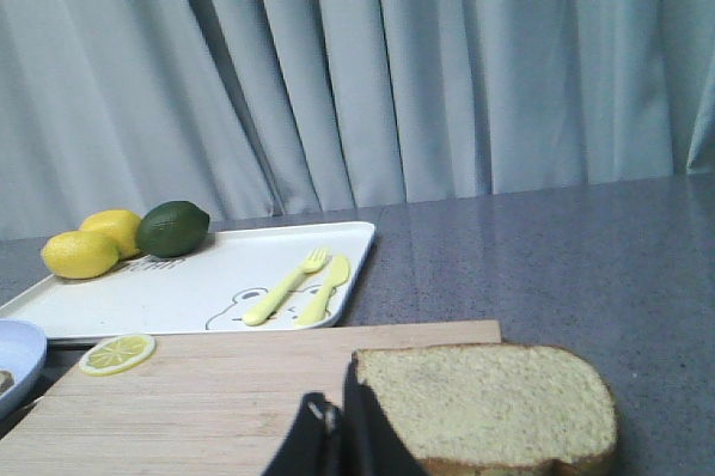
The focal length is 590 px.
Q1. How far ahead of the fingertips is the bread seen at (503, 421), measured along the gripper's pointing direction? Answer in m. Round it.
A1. 0.16 m.

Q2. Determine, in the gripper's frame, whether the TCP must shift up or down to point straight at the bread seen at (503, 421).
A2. Down.

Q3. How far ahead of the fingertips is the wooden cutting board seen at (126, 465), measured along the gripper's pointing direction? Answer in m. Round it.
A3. 0.18 m.

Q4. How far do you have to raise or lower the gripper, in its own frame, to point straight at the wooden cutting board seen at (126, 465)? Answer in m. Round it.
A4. Down: 0.15 m.

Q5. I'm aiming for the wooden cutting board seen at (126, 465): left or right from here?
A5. Left.

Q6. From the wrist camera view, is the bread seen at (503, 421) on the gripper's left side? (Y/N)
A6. N.

